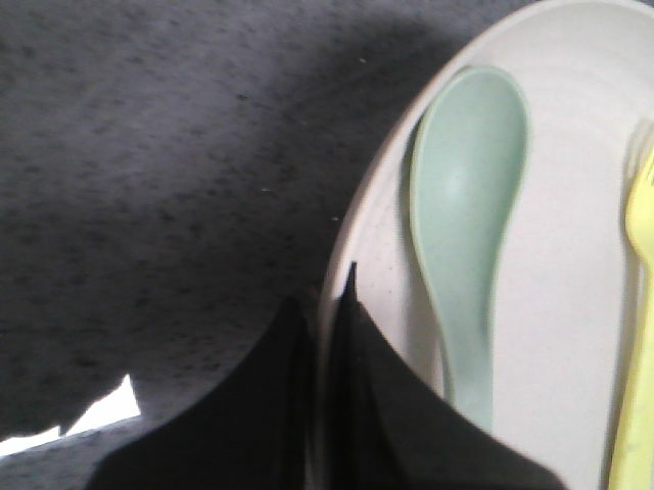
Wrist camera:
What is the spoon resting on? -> The spoon is resting on a plate.
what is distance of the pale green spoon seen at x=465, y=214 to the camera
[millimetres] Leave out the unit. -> 164
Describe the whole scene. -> A pale plate sits on a dark speckled surface, holding a pale green spoon and a yellow fork. The dark gripper reaches in from the bottom of the view at the plate's rim. A small bright white patch shows at the lower left.
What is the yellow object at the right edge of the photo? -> It is a fork, only partly in view.
